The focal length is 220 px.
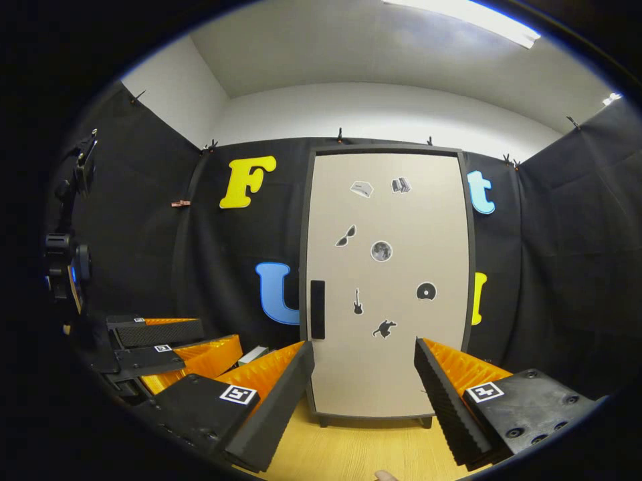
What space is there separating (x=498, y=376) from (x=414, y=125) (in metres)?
1.505

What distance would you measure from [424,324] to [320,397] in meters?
0.345

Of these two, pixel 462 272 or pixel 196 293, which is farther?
pixel 196 293

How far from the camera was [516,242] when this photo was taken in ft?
2.740

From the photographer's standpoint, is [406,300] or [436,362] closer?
[436,362]

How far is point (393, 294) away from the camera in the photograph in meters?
0.416

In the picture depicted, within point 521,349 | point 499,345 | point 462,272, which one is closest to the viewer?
point 462,272

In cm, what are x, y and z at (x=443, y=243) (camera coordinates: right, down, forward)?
(26.1, 0.6, 40.7)

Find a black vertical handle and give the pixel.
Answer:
(317, 309)

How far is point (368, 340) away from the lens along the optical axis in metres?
0.412

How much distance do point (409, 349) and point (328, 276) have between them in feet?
0.857

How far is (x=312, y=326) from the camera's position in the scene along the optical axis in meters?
0.426

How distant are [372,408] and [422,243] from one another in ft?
1.618

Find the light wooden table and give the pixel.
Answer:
[359,450]

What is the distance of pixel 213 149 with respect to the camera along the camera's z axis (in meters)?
1.178

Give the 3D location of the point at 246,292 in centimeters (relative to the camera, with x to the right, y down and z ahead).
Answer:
(-36.6, 27.4, 96.0)

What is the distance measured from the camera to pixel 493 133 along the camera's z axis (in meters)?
1.023

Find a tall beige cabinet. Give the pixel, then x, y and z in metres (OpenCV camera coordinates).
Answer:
(390, 280), at (0.143, 0.097, 0.423)

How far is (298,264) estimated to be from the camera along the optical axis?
3.100 ft

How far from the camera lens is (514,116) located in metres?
1.034
